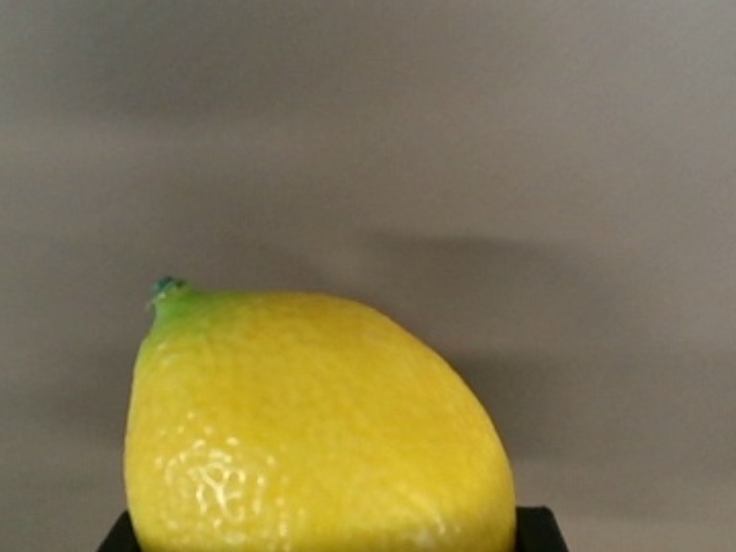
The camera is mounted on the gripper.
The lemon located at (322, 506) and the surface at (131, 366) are 100 mm apart.
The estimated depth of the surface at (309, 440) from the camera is 131 mm.
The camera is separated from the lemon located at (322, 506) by 127 mm.
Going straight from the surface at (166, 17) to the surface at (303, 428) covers 96 mm.
